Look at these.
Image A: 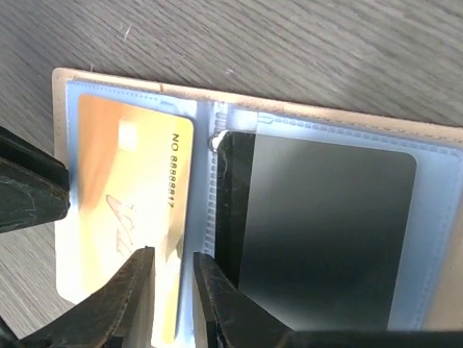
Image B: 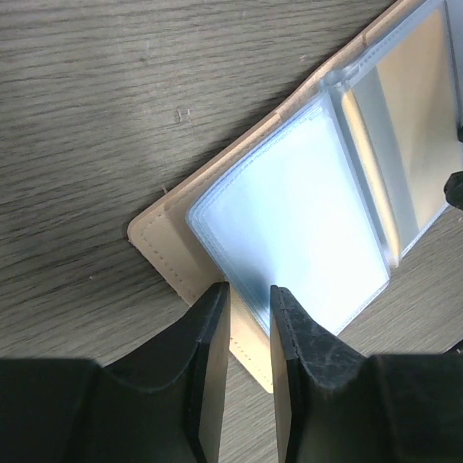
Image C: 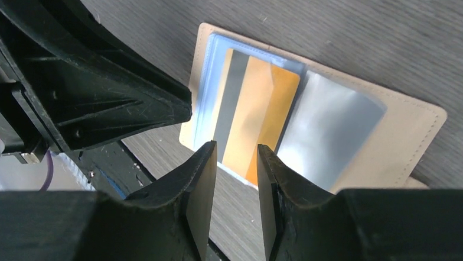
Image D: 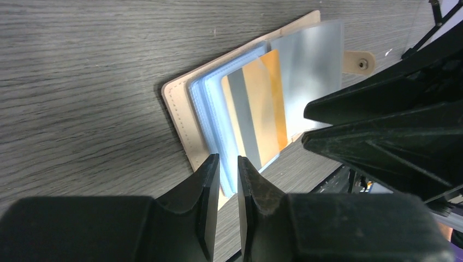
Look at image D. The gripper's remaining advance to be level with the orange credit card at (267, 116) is 4.0 cm.
